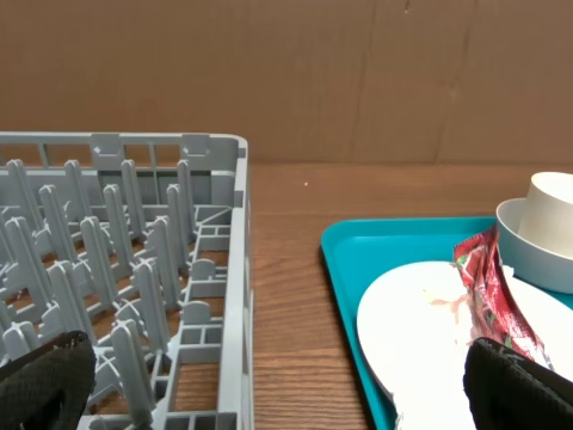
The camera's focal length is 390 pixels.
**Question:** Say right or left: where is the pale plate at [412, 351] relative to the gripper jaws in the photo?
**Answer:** right

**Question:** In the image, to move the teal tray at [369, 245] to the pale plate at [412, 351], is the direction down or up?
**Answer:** down

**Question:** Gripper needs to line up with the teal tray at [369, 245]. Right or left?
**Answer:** right

